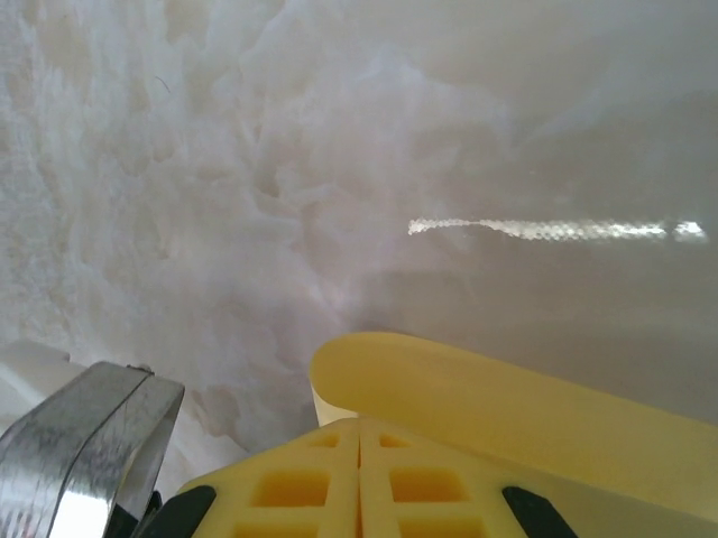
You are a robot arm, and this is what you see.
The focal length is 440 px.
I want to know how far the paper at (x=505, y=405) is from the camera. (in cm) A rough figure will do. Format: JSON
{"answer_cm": 9}
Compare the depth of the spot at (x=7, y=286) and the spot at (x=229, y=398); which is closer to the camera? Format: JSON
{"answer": "spot at (x=229, y=398)"}
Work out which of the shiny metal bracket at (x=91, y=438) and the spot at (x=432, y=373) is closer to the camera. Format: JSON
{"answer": "shiny metal bracket at (x=91, y=438)"}
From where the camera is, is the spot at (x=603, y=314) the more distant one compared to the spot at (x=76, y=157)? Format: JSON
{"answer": false}
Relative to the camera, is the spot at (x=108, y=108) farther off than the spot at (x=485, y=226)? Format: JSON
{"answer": true}
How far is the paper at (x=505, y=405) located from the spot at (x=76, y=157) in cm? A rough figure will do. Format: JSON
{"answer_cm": 27}
